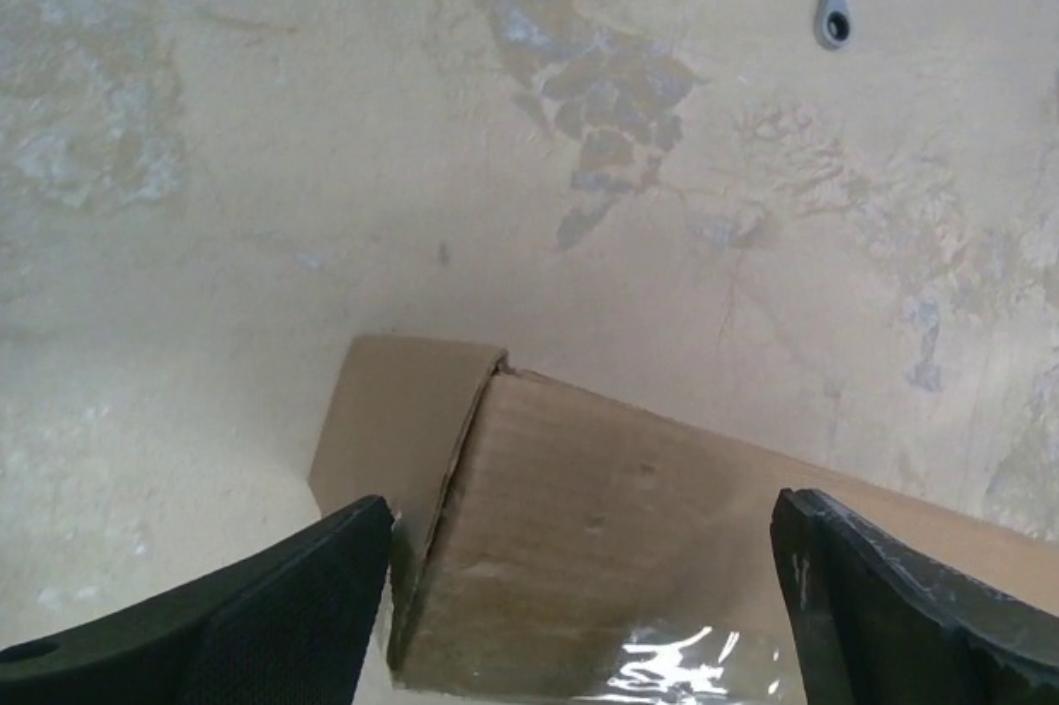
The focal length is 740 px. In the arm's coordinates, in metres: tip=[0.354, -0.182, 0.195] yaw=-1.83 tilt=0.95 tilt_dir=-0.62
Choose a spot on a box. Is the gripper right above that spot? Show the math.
Box: pixel (584, 586)
Going straight down, the gripper lands at: (594, 500)
Gap right in the image ≈ -0.002 m
Gap up in the image ≈ -0.016 m
Image right, in the arm's axes = (cos(yaw), sin(yaw)) = (cos(-1.83), sin(-1.83)) = (-0.256, -0.967)
Image up, in the arm's axes = (-sin(yaw), cos(yaw)) = (0.967, -0.256)
Move = gap right · image right + gap up · image up = -0.002 · (-0.256, -0.967) + (-0.016) · (0.967, -0.256) = (-0.015, 0.006) m
Target = tip + move = (0.354, -0.182) + (-0.015, 0.006) = (0.339, -0.176) m
Length of the move = √((-0.015)² + 0.006²) = 0.016 m
Lined up (within 0.02 m)? 0.016 < 0.02, so yes
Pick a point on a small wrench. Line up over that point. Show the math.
Small wrench: pixel (832, 23)
Going straight down, the gripper lands at: (594, 500)
Gap right in the image ≈ 0.222 m
Gap up in the image ≈ 0.231 m
Image right, in the arm's axes = (cos(yaw), sin(yaw)) = (cos(-1.83), sin(-1.83)) = (-0.256, -0.967)
Image up, in the arm's axes = (-sin(yaw), cos(yaw)) = (0.967, -0.256)
Move = gap right · image right + gap up · image up = 0.222 · (-0.256, -0.967) + 0.231 · (0.967, -0.256) = (0.167, -0.274) m
Target = tip + move = (0.354, -0.182) + (0.167, -0.274) = (0.521, -0.456) m
Length of the move = √(0.167² + (-0.274)²) = 0.321 m
Lined up before moving (within 0.02 m)? 0.321 ≥ 0.02, so no
